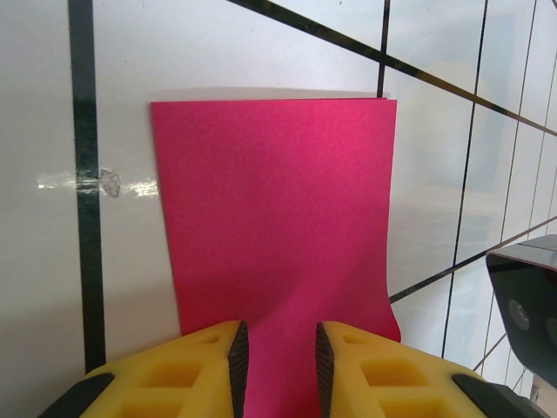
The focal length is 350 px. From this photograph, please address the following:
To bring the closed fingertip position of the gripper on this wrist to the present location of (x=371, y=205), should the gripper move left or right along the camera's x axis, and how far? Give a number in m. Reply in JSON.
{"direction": "right", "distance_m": 0.035}

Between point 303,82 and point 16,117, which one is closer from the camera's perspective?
point 16,117

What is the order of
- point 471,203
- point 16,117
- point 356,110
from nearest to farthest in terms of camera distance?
point 16,117, point 356,110, point 471,203

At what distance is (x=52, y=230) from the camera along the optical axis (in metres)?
0.062

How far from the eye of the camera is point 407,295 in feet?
0.556

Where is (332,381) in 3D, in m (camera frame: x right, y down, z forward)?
(0.012, 0.038, 0.076)

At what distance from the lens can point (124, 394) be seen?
0.059 metres

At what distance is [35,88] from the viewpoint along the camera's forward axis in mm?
57

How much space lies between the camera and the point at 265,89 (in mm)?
91

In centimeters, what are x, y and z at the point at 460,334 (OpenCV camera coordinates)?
(12.8, 8.6, 23.7)

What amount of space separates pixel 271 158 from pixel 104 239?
0.047 metres

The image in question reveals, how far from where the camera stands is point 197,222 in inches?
3.24

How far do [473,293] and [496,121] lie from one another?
0.119 m

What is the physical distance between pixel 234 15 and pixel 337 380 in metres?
0.085

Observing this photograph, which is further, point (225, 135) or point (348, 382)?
point (225, 135)

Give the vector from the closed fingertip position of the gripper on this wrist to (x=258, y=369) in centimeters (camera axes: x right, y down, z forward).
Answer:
(-0.7, 1.3, 0.9)

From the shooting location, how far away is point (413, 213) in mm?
160

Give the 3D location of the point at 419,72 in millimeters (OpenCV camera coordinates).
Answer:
(61, -59, 146)

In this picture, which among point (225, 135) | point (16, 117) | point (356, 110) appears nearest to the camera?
point (16, 117)

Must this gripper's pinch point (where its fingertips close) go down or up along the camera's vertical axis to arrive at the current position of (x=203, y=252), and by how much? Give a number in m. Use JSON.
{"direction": "up", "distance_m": 0.024}

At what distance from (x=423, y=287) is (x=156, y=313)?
148mm

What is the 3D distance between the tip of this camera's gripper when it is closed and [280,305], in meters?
0.013

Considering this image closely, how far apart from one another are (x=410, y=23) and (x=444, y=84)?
0.138ft

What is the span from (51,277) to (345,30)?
0.346 ft

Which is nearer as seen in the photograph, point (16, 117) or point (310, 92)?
point (16, 117)

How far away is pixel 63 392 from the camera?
67 mm

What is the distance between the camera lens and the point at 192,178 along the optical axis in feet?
0.262
